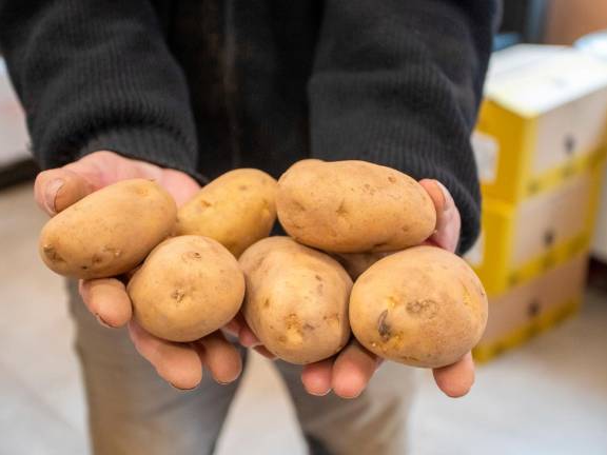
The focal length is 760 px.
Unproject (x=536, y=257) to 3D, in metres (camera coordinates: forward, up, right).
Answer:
(1.67, -0.07, 0.51)

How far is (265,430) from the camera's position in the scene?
4.94ft

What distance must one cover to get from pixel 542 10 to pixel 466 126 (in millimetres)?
1287

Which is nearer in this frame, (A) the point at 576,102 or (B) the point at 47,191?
(B) the point at 47,191

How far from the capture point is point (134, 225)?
639 mm

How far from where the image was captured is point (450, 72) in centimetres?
81

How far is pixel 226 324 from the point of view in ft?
2.26

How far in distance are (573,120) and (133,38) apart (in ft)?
3.50

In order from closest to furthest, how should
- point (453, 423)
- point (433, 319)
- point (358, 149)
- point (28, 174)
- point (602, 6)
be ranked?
point (433, 319) < point (358, 149) < point (453, 423) < point (602, 6) < point (28, 174)

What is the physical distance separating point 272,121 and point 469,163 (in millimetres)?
225

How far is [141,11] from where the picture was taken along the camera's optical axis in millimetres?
832

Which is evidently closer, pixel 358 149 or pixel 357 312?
pixel 357 312

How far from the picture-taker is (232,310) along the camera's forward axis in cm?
63

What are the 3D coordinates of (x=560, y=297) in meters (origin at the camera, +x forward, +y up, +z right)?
(1.79, -0.16, 0.60)

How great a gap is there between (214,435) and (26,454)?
26.7 inches

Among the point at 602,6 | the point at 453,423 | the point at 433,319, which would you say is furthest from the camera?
the point at 602,6

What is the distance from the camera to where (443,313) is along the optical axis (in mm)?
600

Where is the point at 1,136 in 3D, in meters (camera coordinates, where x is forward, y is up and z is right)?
(2.36, 0.28, -0.94)

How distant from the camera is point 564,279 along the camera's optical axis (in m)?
1.78

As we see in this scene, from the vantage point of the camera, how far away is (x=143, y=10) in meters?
0.83

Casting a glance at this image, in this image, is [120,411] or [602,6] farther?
[602,6]

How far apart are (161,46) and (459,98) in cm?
32

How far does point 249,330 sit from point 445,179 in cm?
24
